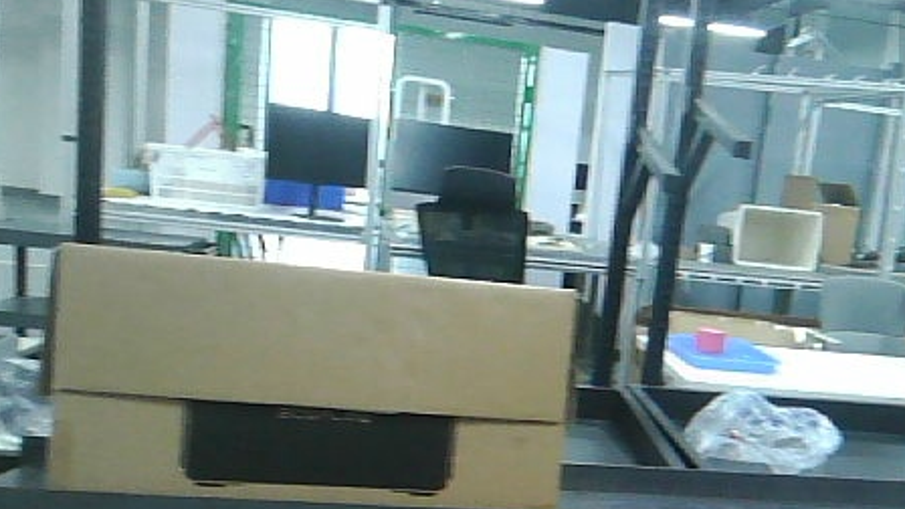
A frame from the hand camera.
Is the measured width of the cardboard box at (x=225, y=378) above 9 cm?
Yes
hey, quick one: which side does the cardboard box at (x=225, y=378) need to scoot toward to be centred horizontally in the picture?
Right
